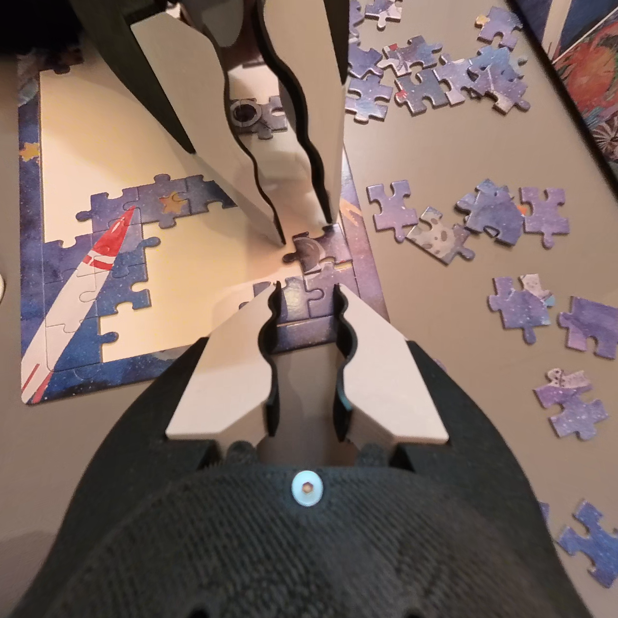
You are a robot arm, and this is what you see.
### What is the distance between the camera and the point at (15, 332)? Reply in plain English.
Somewhere near 6.1 inches.

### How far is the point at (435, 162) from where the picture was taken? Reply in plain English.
Roughly 6.9 inches.

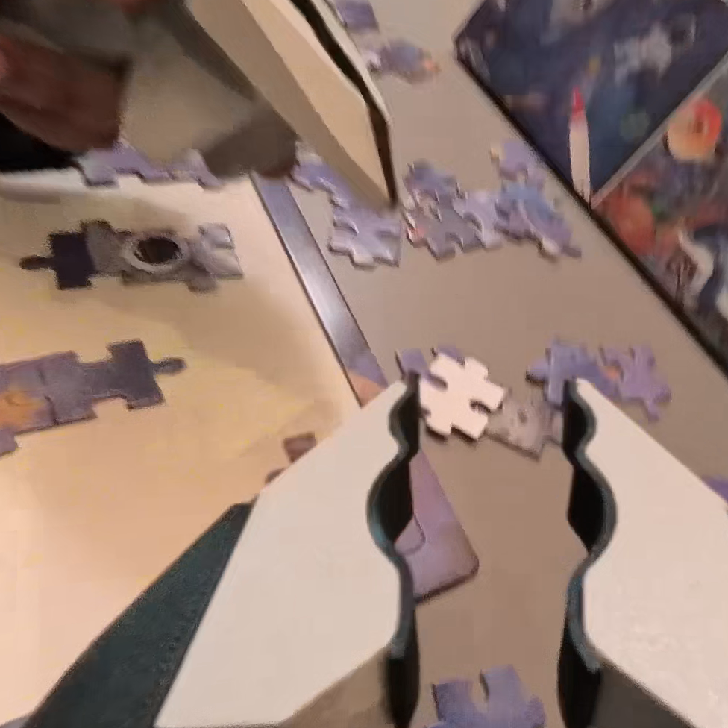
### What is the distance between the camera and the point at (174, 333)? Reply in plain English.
Somewhere near 9.6 inches.

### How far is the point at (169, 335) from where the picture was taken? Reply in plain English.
Roughly 9.6 inches.

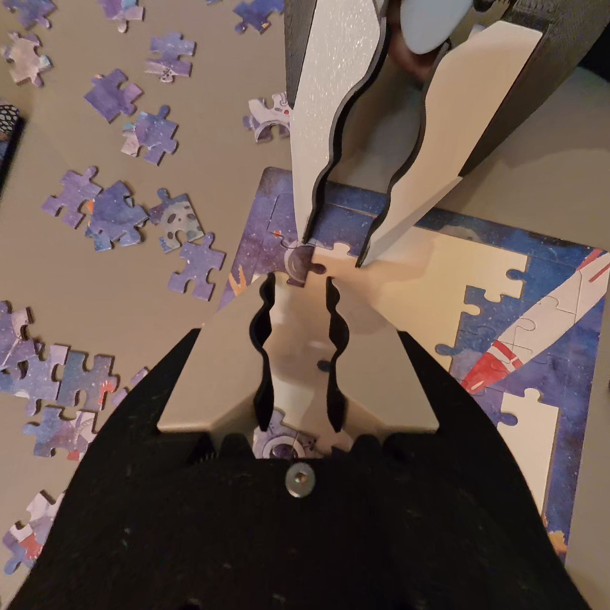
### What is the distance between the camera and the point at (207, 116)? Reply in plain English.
Somewhere near 6.8 inches.

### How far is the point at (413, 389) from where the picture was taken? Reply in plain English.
Roughly 2.9 inches.

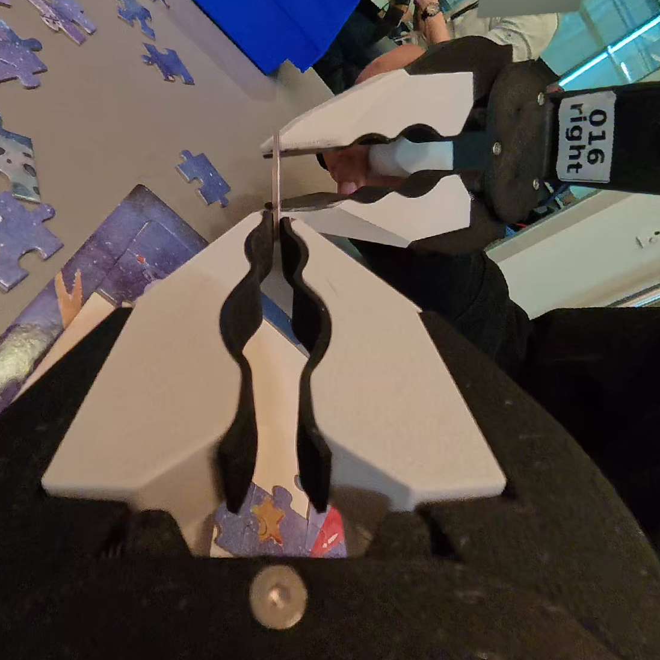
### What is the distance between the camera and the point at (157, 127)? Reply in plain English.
Somewhere near 9.8 inches.

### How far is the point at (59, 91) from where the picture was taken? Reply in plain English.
Roughly 7.9 inches.

